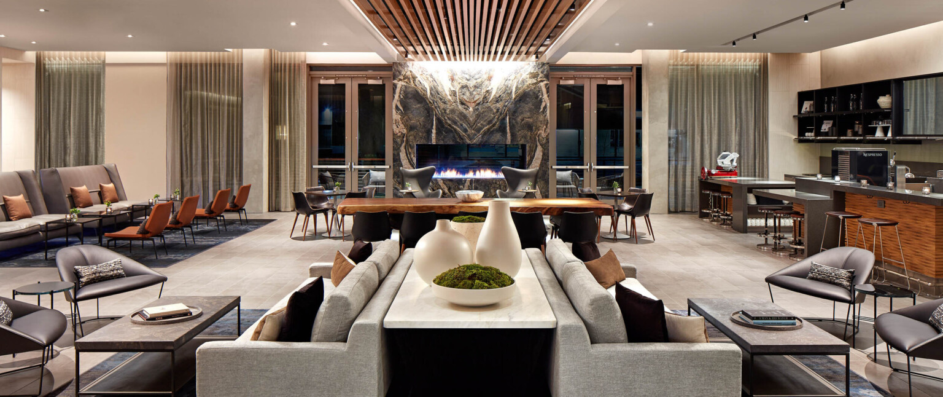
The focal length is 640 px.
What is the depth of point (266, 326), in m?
3.10
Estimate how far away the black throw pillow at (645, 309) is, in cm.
312.9
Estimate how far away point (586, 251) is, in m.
5.05
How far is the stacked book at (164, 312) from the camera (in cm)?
377.0
